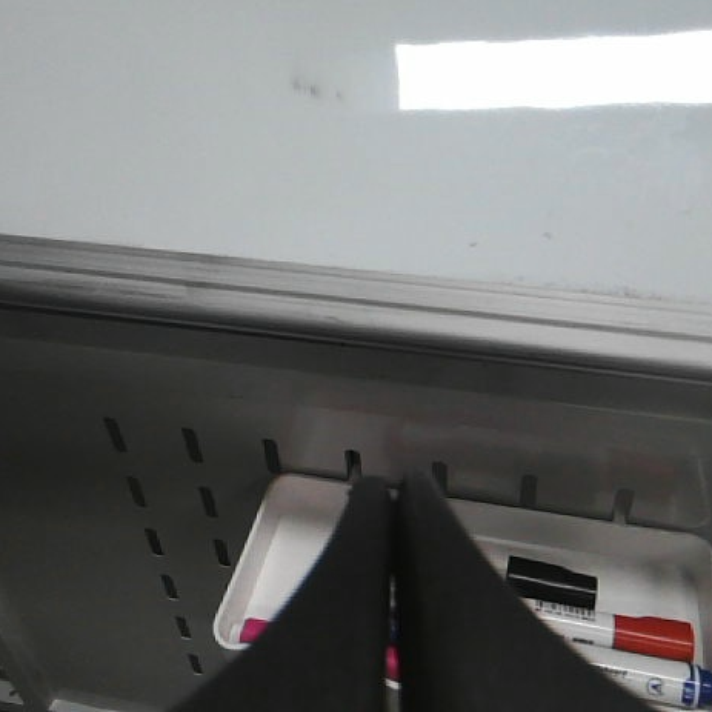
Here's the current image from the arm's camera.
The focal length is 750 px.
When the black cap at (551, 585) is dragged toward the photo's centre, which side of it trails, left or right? right
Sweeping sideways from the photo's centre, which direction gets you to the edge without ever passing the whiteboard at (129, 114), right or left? right
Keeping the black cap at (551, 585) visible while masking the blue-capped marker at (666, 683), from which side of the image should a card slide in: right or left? right
